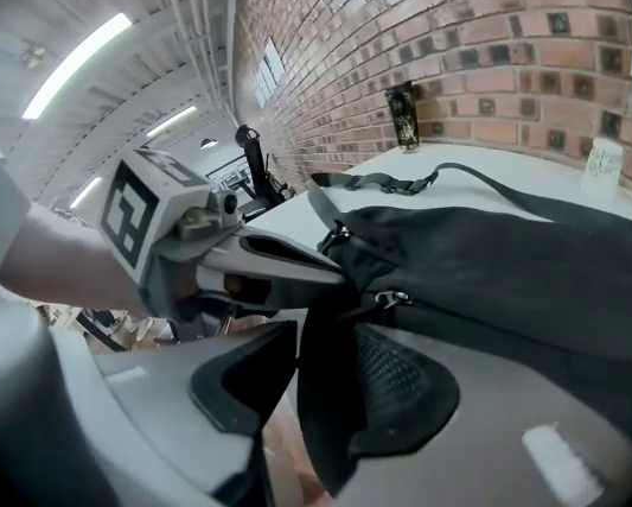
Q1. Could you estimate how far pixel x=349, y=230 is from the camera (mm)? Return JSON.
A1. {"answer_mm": 176}

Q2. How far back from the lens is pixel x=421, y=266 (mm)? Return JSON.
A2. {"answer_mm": 121}

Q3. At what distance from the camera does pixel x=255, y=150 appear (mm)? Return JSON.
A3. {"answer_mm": 1256}

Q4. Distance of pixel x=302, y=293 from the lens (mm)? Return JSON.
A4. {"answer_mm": 118}

